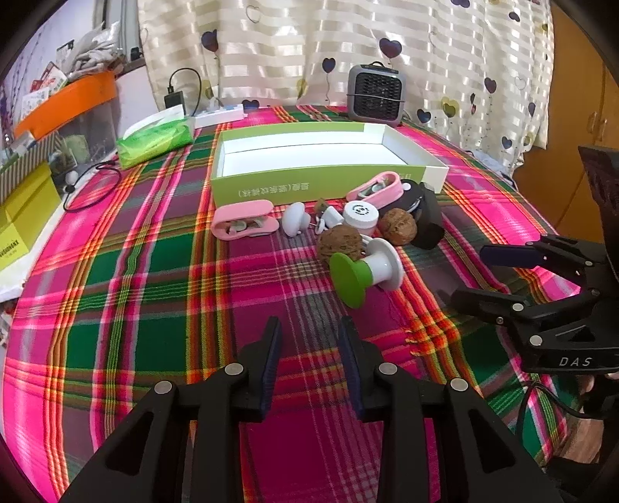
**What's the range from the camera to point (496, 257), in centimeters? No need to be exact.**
I'd estimate 16cm.

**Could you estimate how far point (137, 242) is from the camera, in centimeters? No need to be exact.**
The camera is 17cm from point (137, 242).

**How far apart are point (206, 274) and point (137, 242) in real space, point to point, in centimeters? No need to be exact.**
Roughly 9cm in a straight line.

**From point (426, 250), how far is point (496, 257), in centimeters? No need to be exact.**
Just about 7cm.

